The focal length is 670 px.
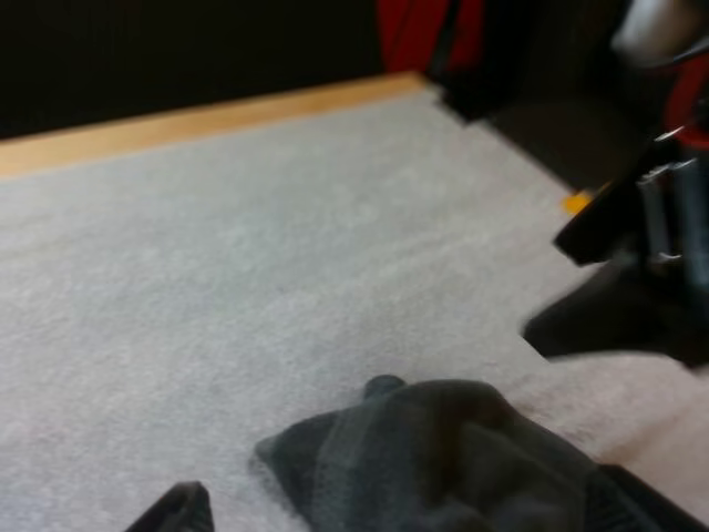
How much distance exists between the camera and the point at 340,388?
53.0cm

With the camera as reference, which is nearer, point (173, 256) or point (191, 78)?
point (173, 256)

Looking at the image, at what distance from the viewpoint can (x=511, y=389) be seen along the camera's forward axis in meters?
0.55

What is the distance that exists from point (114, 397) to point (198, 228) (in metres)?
0.20

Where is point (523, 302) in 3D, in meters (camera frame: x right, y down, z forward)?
(0.154, 0.024, 0.666)

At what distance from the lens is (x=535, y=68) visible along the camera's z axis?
1191 mm

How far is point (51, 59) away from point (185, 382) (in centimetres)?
55.8

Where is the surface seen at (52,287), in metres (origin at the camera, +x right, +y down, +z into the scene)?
(-0.253, 0.008, 0.546)

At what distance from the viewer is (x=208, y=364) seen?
20.56 inches

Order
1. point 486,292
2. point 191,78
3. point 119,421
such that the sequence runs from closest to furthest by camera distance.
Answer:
point 119,421, point 486,292, point 191,78

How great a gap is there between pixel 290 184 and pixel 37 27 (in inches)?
15.34

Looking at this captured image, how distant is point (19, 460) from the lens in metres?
0.44

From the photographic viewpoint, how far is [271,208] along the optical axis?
688 millimetres

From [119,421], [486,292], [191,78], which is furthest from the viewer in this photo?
[191,78]

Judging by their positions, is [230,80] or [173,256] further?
[230,80]

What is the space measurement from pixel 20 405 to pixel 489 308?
1.322 feet

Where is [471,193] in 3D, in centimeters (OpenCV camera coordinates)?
(12.5, -10.1, 81.4)

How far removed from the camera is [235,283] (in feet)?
1.95

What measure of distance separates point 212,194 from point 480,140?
1.270 feet

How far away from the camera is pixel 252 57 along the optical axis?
100.3cm

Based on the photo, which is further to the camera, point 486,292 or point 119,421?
point 486,292

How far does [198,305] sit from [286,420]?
0.441 ft

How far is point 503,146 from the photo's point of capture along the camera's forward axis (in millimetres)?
894
